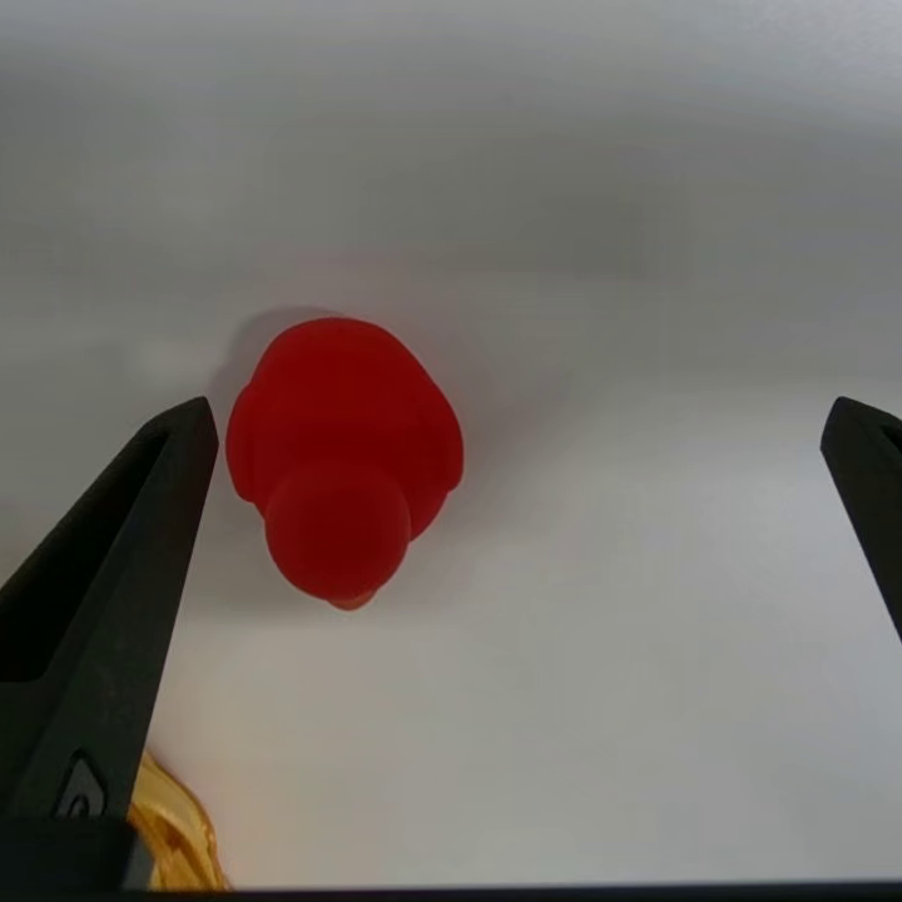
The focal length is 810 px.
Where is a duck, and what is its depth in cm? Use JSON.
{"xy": [343, 452], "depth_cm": 14.9}
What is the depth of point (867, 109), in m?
0.154
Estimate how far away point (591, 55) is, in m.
0.151
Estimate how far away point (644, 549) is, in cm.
18.6
